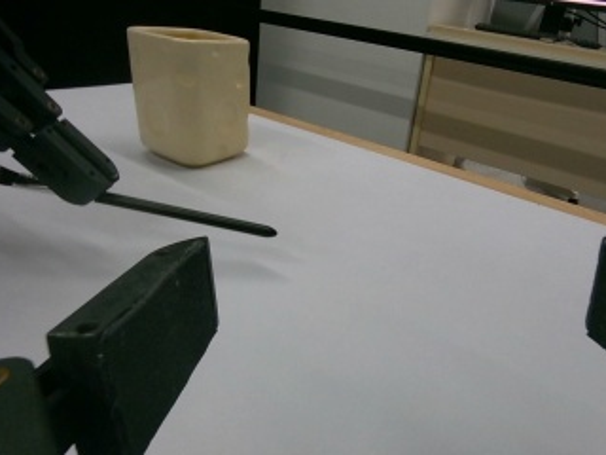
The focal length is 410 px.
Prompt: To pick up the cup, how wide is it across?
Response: 9.7 cm

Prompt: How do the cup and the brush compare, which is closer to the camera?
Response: The brush

